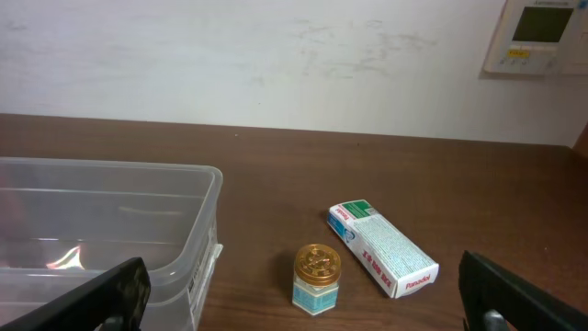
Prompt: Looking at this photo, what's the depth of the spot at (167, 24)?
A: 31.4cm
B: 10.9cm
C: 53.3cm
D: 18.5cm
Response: C

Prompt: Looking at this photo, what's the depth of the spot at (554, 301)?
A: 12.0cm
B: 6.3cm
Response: B

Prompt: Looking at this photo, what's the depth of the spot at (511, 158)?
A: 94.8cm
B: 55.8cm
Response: B

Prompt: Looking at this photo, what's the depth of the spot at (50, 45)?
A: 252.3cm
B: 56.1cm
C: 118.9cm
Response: B

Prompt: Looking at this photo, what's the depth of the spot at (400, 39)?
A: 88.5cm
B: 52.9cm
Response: B

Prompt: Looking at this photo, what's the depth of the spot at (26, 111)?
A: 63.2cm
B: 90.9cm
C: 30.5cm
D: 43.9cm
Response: A

